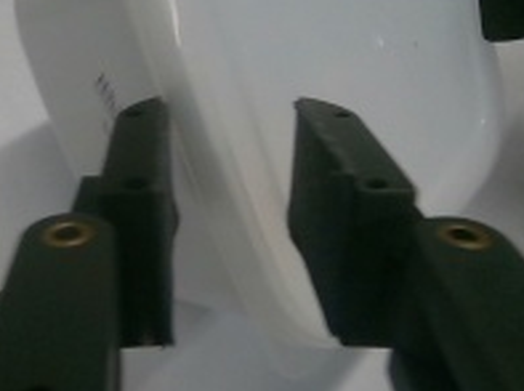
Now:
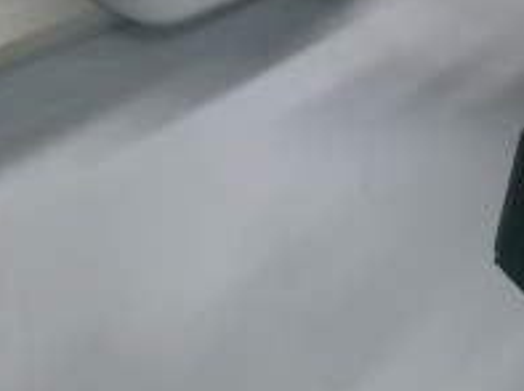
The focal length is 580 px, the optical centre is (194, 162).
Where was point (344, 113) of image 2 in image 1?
hidden
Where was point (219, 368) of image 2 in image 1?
out of view
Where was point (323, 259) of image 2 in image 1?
hidden
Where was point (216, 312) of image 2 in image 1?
out of view
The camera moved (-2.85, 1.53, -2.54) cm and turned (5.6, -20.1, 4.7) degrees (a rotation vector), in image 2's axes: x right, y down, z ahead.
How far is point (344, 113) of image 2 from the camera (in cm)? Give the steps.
In image 1: hidden, so can't triangulate
Estimated depth ≈ 22.7 cm
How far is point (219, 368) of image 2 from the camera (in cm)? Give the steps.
In image 1: out of view, so can't triangulate
Estimated depth ≈ 16.2 cm
